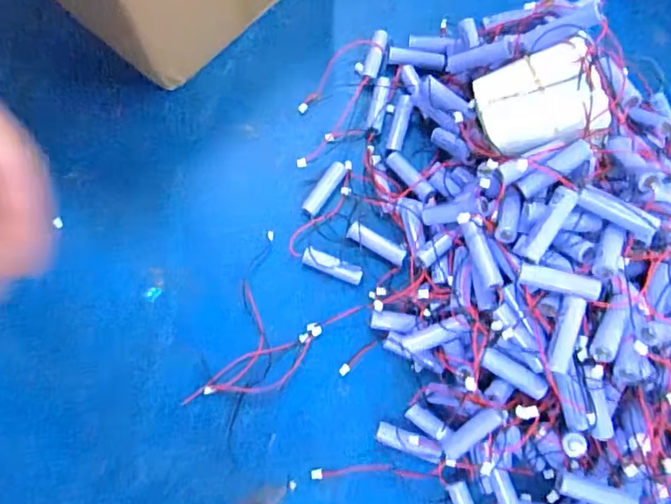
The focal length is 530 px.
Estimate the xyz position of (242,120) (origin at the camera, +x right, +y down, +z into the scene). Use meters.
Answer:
(-0.081, -0.114, 0.463)

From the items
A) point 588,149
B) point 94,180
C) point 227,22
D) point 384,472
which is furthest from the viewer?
point 227,22

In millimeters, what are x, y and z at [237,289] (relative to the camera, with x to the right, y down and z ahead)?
(-79, 30, 429)

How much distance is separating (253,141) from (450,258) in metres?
0.195

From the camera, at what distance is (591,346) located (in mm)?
327

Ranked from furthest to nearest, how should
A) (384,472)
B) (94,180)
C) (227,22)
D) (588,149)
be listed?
1. (227,22)
2. (94,180)
3. (384,472)
4. (588,149)

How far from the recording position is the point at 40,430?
0.408 metres

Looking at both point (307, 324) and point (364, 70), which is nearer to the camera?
point (307, 324)

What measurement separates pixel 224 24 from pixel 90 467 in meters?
0.396

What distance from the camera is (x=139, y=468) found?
39.6cm

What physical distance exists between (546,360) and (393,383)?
0.119m

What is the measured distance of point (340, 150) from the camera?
1.480 ft

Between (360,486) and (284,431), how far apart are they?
0.069 meters

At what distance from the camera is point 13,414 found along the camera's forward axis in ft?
1.345

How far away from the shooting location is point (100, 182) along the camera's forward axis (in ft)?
1.452

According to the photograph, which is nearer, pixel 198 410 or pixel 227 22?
pixel 198 410

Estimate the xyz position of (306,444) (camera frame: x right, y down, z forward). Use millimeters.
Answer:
(-22, 144, 401)

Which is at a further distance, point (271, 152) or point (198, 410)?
point (271, 152)

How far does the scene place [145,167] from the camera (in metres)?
0.451

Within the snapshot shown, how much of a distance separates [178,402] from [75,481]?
0.093 m

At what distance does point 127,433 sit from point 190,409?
0.164ft

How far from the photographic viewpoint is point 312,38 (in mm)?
475

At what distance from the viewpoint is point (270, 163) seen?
455 mm
